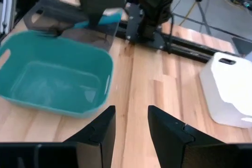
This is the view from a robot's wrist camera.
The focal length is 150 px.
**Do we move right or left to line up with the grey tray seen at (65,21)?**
left

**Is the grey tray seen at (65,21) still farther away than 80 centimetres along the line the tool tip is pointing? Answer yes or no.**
no

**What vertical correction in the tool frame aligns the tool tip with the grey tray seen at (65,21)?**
up 7.5 centimetres

